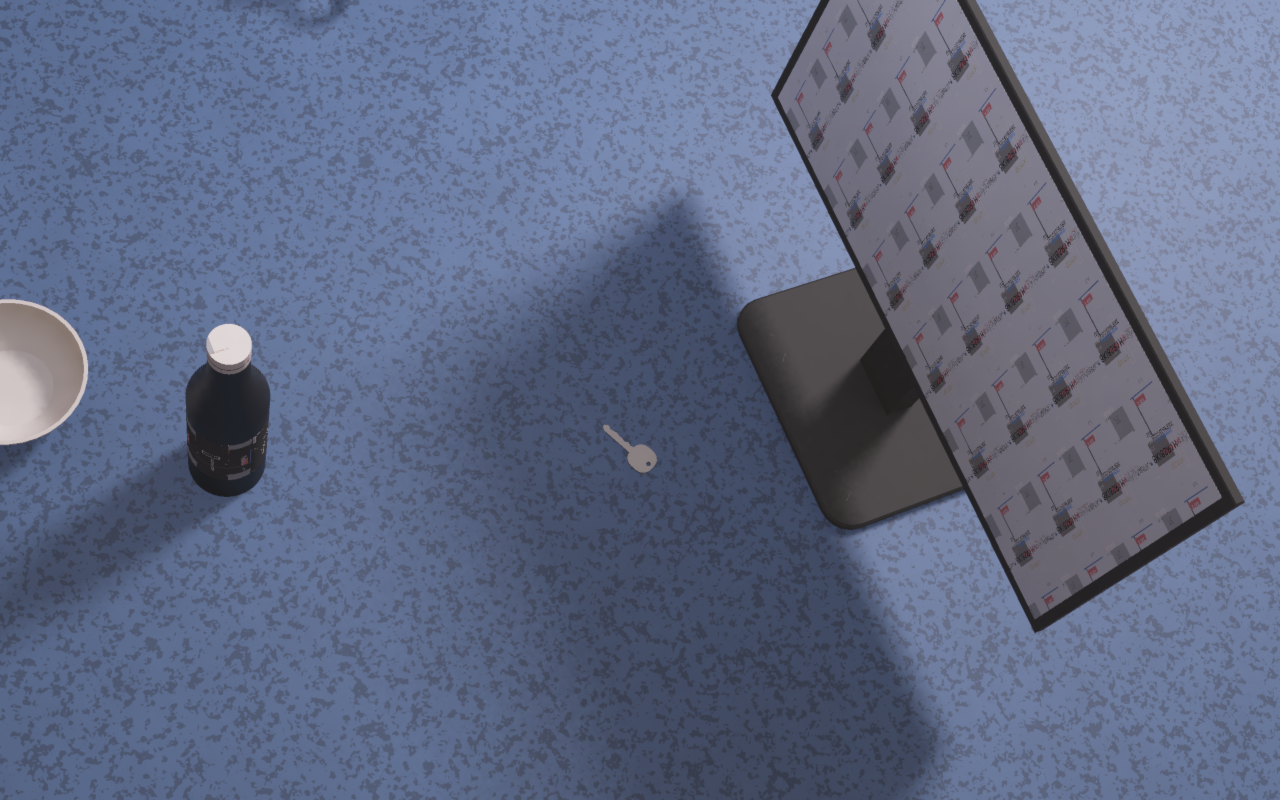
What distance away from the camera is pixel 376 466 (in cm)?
147.0

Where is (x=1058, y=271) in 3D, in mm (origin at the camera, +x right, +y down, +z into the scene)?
(287, -88, 1252)

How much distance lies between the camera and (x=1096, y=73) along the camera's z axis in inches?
69.89

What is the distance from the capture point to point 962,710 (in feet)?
4.914

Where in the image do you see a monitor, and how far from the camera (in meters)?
(971, 317), 1.376 meters

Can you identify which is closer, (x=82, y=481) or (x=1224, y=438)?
(x=82, y=481)

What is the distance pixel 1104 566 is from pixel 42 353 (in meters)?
0.829

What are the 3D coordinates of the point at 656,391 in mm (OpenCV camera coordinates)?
(14, -7, 1547)

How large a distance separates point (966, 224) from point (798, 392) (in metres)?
0.274

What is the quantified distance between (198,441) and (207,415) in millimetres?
51

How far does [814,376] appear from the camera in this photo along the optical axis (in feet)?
5.162

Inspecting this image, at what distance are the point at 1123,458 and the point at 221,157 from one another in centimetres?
78.4

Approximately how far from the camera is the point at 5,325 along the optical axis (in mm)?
1430

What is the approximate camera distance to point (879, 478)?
5.085 feet

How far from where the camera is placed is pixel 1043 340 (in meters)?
1.295

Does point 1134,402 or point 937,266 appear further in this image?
point 937,266

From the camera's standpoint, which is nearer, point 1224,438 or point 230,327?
point 230,327

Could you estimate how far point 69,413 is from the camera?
1393mm
